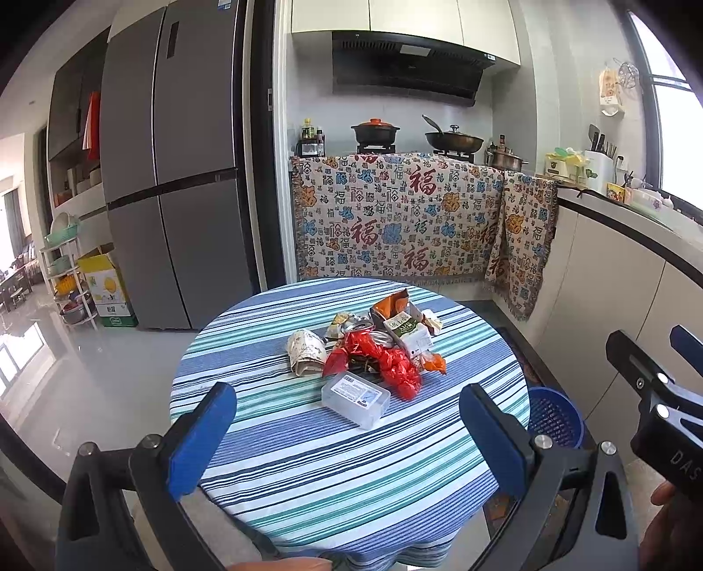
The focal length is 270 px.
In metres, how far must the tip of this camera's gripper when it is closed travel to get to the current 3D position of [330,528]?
0.232

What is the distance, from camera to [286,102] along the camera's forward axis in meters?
0.850

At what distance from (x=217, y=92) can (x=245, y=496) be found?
128.2cm

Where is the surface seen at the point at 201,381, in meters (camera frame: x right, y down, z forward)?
(-0.255, 0.143, 0.412)

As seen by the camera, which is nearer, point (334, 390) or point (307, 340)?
point (334, 390)

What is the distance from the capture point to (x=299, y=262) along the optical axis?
1201mm

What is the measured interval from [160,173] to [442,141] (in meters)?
1.382

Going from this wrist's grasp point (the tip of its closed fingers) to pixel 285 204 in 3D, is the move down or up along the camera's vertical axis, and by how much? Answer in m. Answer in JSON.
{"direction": "up", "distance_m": 0.426}

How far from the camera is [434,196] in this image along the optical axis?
1.041 m

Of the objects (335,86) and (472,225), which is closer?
(472,225)

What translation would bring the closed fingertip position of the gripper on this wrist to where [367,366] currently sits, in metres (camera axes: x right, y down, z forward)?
(0.035, 0.073, 0.295)

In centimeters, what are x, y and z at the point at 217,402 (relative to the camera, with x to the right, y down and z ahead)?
(-4.9, 3.9, 8.9)

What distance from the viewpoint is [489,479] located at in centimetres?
25.1

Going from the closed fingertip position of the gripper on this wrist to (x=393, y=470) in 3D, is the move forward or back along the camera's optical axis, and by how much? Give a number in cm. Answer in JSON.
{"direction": "forward", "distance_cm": 15.3}

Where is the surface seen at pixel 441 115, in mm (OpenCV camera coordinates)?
(601, -1157, 1321)

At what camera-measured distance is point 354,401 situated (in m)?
0.352

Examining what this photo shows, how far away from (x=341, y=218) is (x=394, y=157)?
0.345m

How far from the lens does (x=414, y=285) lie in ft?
4.153

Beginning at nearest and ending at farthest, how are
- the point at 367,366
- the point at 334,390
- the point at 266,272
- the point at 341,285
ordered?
the point at 334,390 < the point at 367,366 < the point at 341,285 < the point at 266,272

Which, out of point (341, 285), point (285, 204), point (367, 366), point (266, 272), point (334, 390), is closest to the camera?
point (334, 390)

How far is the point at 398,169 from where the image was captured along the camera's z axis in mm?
989

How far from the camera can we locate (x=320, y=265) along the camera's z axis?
1208mm

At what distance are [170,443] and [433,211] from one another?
1182 mm

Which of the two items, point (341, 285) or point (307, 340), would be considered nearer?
point (307, 340)

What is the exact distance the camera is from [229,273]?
3.862 feet

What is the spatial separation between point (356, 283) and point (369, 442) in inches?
19.02

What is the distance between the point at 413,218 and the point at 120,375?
172.6cm
